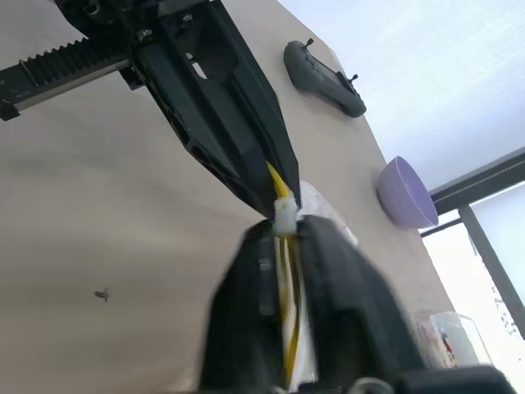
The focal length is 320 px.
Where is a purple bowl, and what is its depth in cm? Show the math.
Position in the image: (405, 199)
Opposite edges: (386, 165), (421, 227)
Apparent size = sqrt((421 - 386)**2 + (227 - 165)**2) = 71 px
Actual size ~ 10.6 cm
Distance = focal length * actual size / apparent size = 320 * 10.6 / 71 = 47.8 cm
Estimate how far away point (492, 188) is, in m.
0.699
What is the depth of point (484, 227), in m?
0.769
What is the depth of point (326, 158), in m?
0.436
